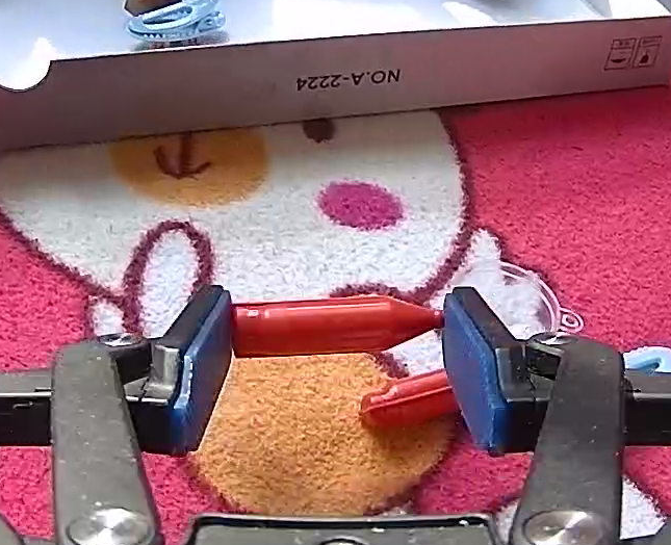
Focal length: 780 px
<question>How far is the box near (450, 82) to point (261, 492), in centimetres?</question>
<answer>16.3</answer>
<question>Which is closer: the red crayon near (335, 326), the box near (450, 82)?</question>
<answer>red crayon</answer>
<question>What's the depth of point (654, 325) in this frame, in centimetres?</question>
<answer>21.9</answer>
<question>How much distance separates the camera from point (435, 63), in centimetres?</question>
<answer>26.2</answer>
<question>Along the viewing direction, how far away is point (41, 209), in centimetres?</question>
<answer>23.0</answer>
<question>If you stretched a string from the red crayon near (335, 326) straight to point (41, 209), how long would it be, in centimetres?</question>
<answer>12.1</answer>
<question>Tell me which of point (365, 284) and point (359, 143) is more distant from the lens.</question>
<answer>point (359, 143)</answer>
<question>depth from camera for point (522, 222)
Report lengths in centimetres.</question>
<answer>24.5</answer>
